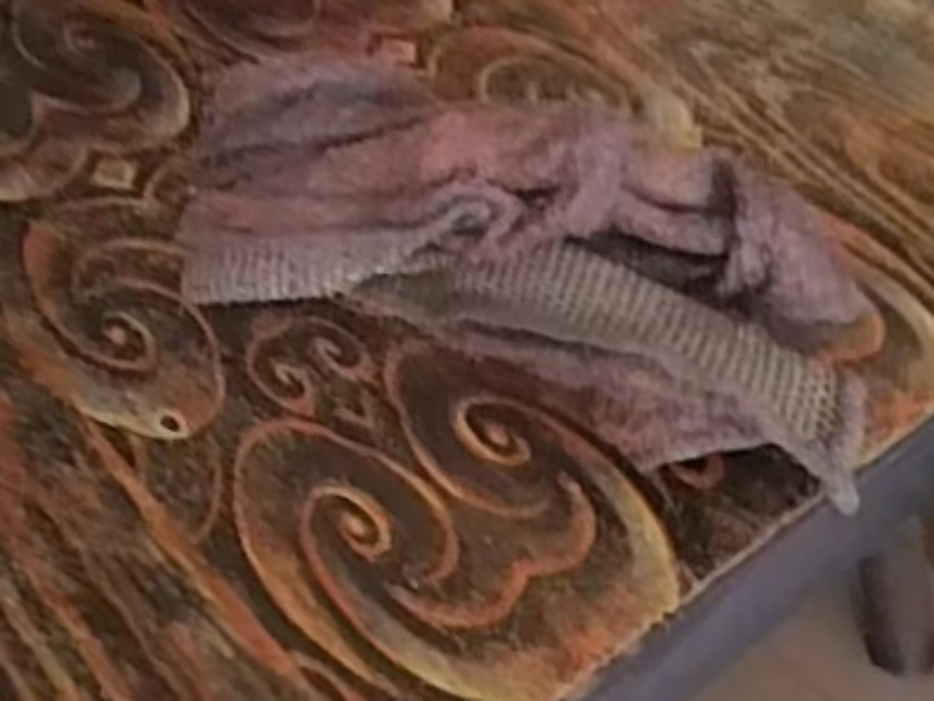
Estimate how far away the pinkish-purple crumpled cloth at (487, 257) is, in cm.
32.1
